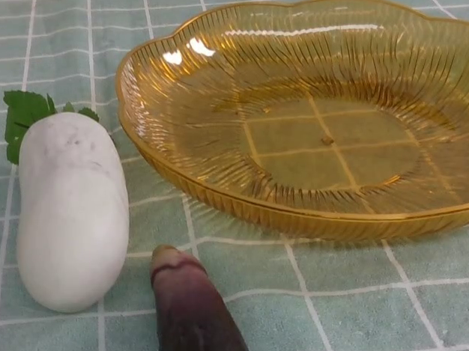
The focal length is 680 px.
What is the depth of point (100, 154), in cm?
30.4
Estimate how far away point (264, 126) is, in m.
0.416
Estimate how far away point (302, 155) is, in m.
0.392
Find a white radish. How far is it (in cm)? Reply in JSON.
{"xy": [75, 202], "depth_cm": 27.4}
